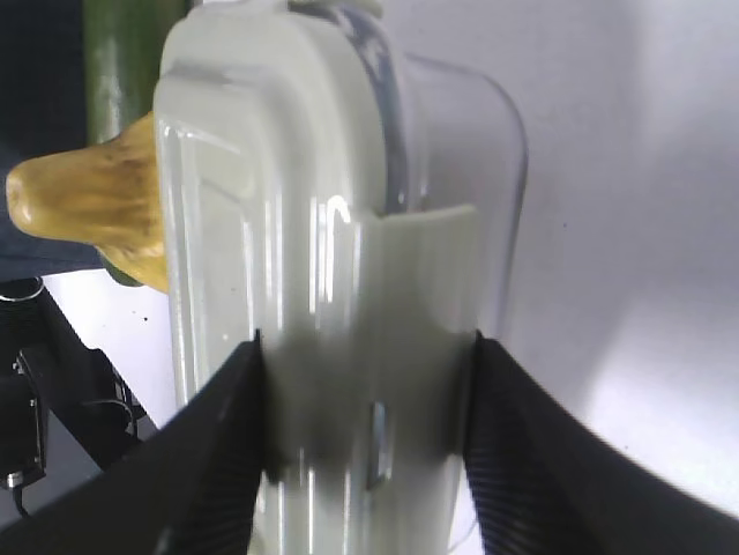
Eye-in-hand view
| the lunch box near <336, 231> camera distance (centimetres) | 8.8 |
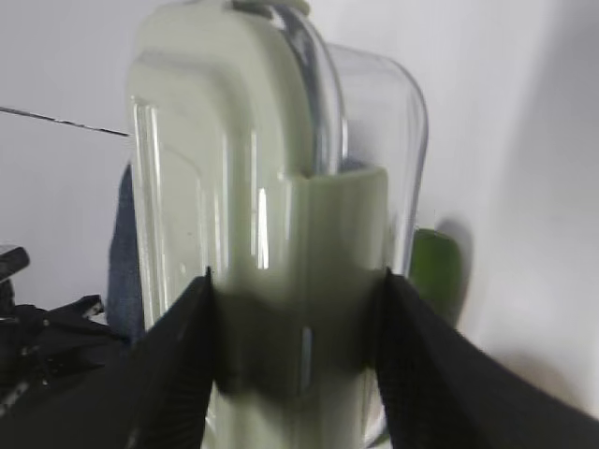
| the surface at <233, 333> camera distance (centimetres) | 10.7 |
